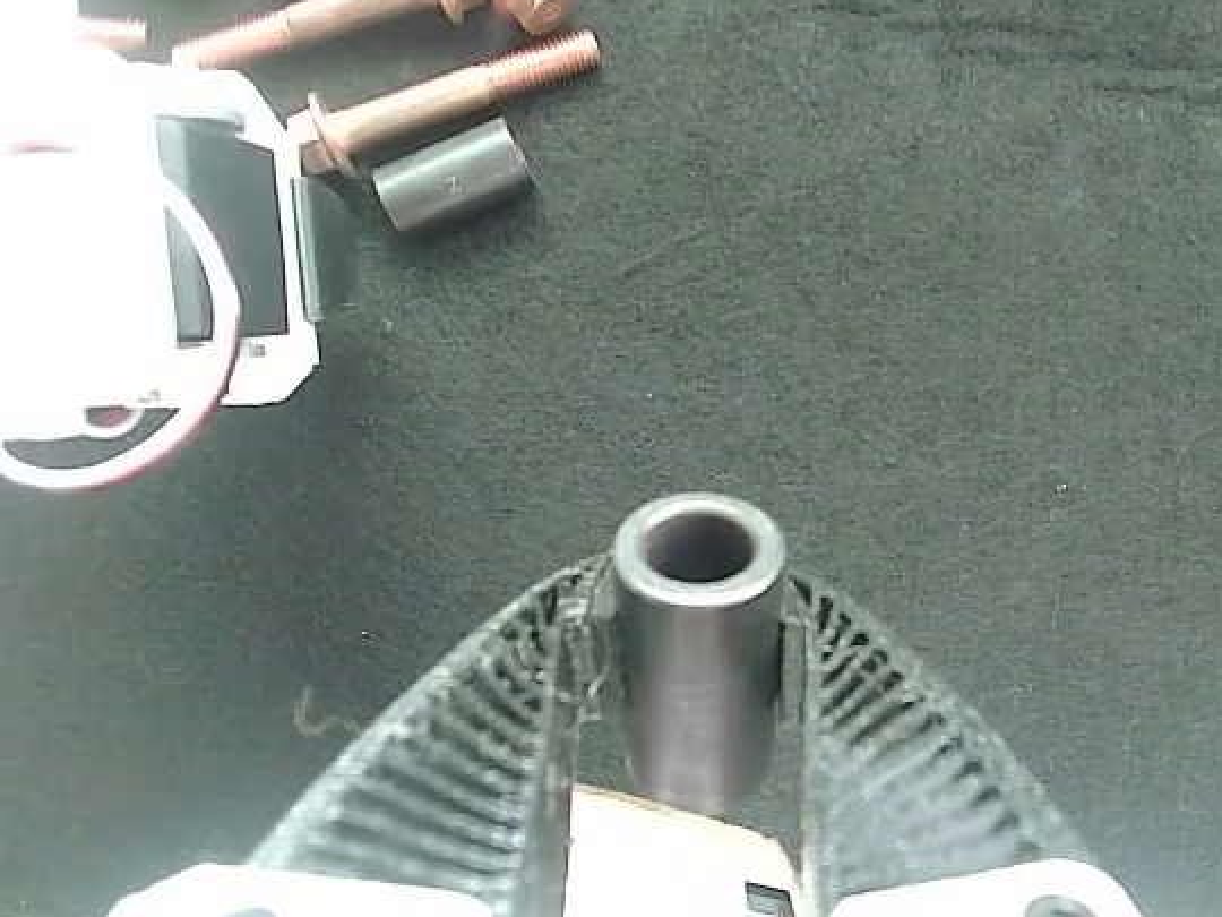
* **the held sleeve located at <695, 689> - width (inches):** 0.8
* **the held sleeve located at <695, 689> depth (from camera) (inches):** 4.7
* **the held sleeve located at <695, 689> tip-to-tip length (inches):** 1.6
